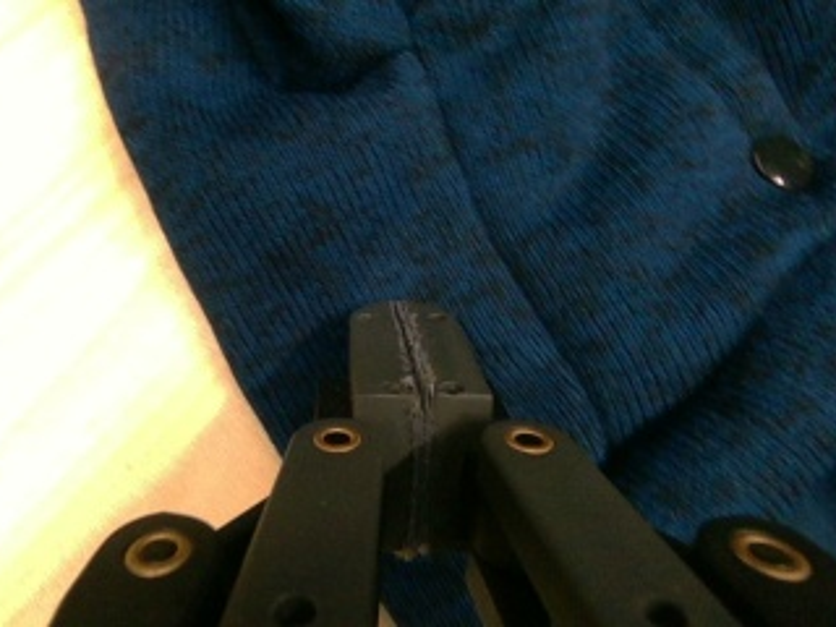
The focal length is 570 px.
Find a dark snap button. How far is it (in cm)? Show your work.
Position in the image: (779, 163)
Opposite edges: (753, 142), (809, 179)
Size in pixels = sqrt((809 - 753)^2 + (179 - 142)^2) = 67 px
Real size ≈ 1.4 cm
Distance from the camera = focal length * real size / size in pixels = 570 * 1.4 / 67 = 11.9 cm
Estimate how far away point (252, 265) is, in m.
0.098
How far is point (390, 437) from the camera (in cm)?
7.8
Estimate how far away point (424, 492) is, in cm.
8.0
